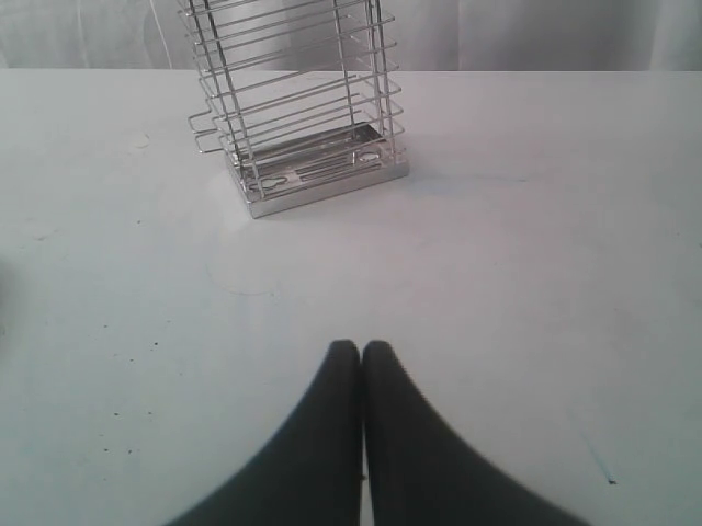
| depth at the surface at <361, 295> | 14.6in |
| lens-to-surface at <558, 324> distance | 13.3in |
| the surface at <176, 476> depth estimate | 10.7in |
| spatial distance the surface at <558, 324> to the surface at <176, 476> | 9.3in |
